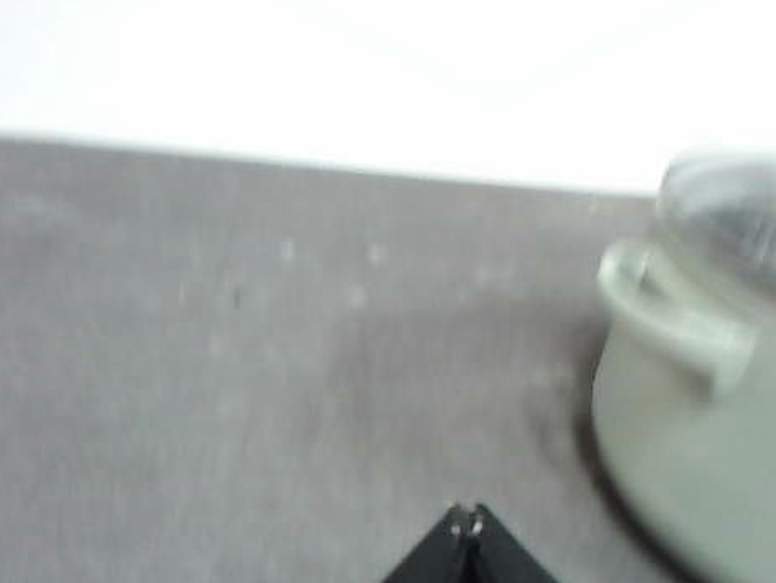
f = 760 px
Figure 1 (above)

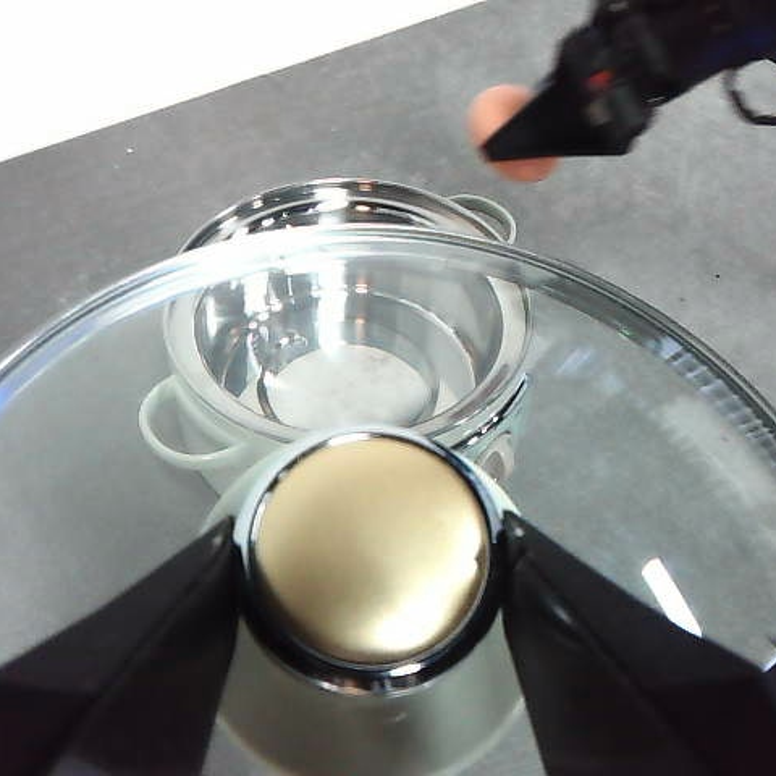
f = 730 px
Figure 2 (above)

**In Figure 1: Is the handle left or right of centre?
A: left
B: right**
B

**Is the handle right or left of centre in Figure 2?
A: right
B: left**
B

